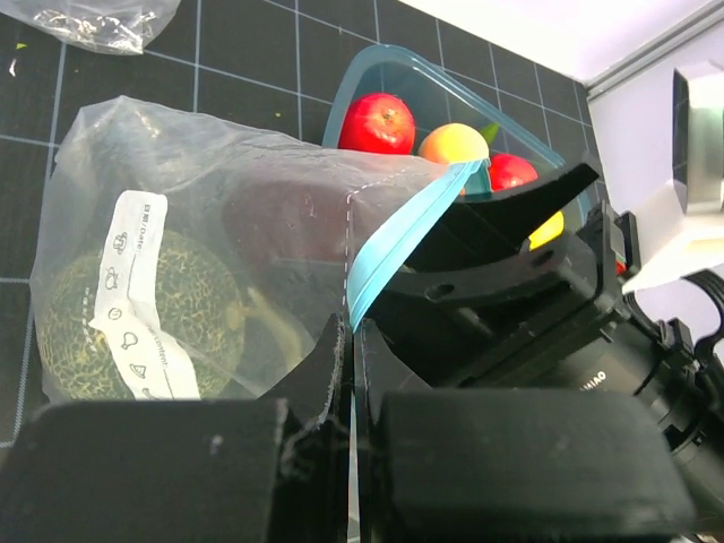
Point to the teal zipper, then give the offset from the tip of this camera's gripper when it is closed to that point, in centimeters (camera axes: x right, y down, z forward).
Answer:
(396, 243), offset (1.3, -2.7, -1.7)

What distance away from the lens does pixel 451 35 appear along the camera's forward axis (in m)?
0.634

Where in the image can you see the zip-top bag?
(226, 180)

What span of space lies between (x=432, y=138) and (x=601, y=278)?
38.0 cm

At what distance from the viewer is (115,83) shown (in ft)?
1.226

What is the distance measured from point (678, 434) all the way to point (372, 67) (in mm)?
384

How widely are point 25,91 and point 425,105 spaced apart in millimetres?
357

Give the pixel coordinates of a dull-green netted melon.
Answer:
(206, 303)

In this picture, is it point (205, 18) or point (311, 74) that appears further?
point (311, 74)

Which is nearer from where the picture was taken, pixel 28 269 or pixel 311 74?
pixel 28 269

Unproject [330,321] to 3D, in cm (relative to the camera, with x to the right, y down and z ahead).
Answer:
(-1.0, 1.5, 14.3)

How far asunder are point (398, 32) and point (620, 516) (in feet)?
2.101

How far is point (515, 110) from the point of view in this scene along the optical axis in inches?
26.26

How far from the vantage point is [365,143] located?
1.389 feet

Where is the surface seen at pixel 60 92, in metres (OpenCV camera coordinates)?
(-0.241, -0.145, 0.350)

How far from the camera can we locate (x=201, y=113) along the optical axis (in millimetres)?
407

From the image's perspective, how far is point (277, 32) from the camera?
0.475 m

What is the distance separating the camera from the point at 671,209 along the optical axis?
0.455 ft

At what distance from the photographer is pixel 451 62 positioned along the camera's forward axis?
61.8 centimetres

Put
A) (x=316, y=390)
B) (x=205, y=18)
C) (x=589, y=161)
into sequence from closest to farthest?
(x=316, y=390) < (x=589, y=161) < (x=205, y=18)
